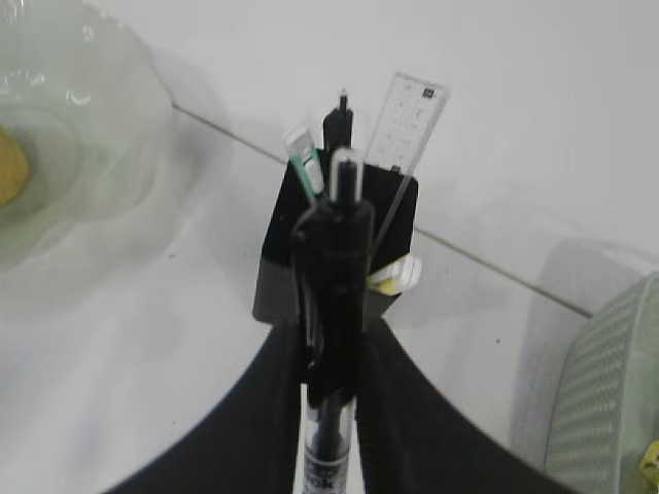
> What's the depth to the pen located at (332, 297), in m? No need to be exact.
0.10 meters
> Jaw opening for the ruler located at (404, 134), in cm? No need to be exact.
3 centimeters
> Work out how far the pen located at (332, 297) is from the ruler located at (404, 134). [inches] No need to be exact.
7 inches
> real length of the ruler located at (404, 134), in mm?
53 millimeters
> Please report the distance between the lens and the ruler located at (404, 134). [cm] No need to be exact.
27 centimeters
